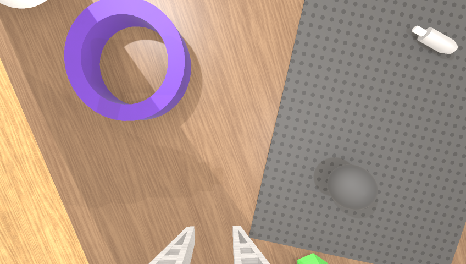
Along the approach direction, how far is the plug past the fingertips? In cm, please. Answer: approximately 5.3 cm
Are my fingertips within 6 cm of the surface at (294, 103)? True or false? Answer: false
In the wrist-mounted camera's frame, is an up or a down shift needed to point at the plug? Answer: up
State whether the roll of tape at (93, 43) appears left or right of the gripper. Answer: left
